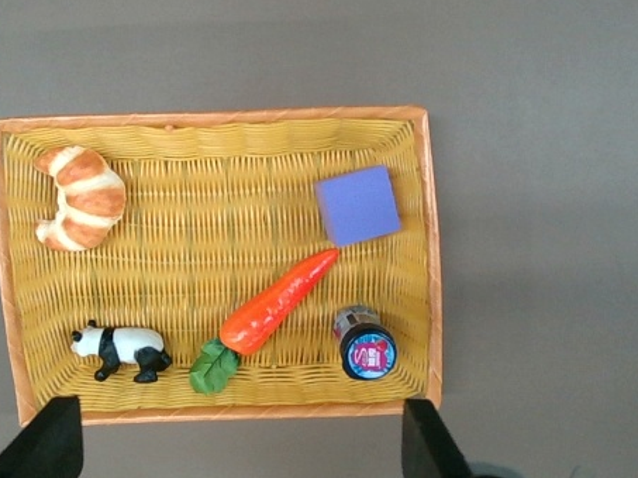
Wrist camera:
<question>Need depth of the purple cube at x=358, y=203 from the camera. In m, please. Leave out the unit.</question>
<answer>0.488</answer>
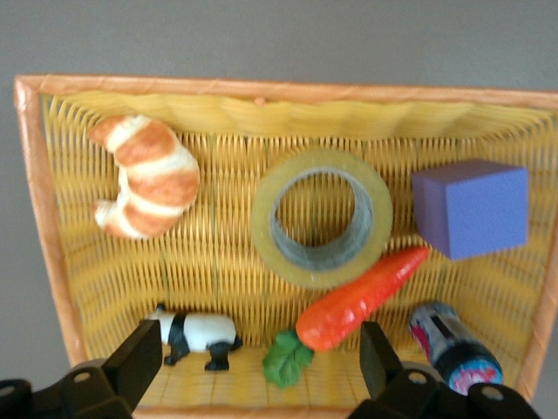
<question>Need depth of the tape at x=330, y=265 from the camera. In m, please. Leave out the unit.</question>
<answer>0.281</answer>
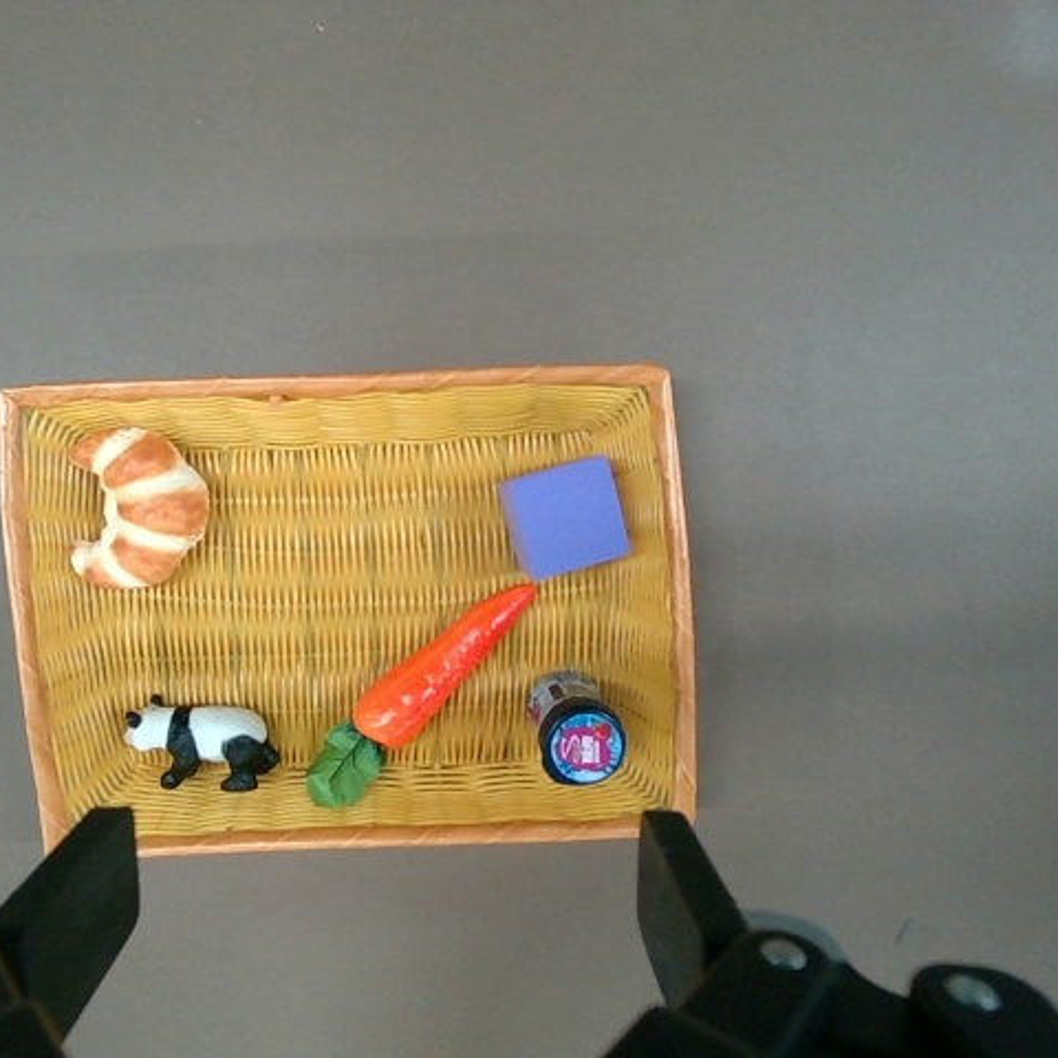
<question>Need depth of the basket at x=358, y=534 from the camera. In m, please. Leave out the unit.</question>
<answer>0.561</answer>
